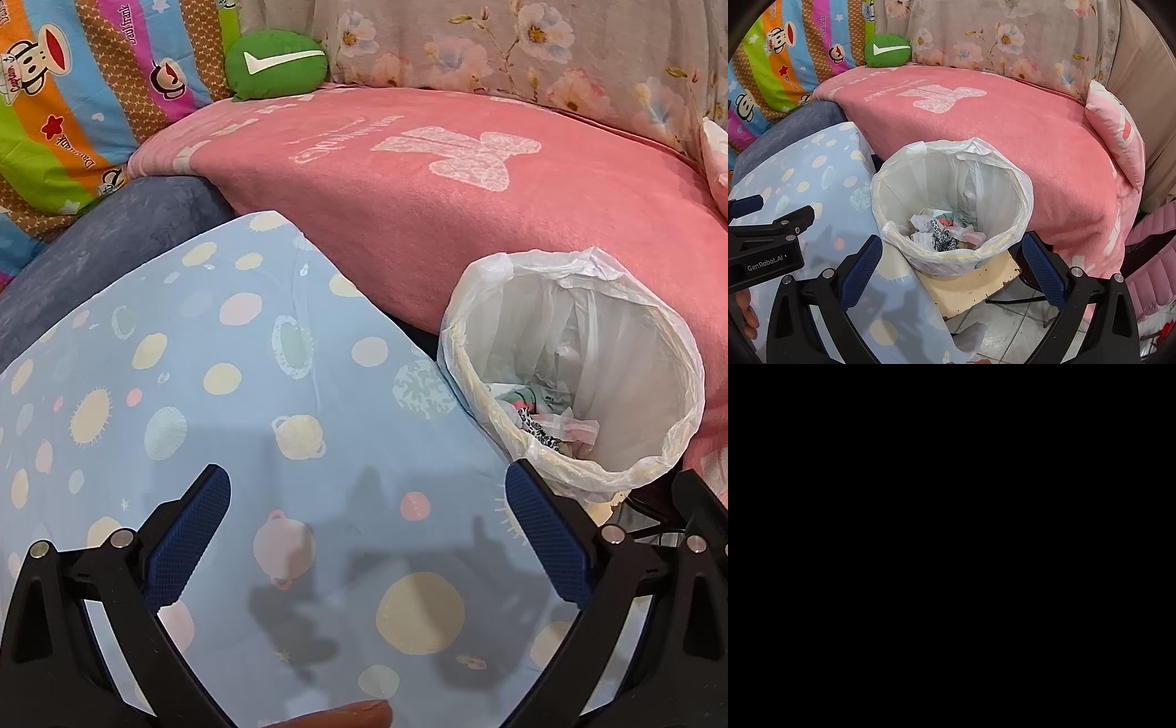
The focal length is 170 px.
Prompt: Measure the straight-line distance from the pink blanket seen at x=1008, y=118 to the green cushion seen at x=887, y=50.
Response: 1.074 m.

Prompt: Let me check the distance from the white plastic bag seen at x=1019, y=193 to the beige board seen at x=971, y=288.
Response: 0.278 m.

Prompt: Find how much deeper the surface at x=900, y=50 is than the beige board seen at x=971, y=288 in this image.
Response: 0.510 m.

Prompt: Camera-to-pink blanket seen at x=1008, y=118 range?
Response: 0.414 m.

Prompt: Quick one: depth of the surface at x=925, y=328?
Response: 0.147 m.

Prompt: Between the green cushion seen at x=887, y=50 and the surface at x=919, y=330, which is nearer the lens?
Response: The surface at x=919, y=330.

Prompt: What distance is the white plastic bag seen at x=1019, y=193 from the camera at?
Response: 0.272 m.

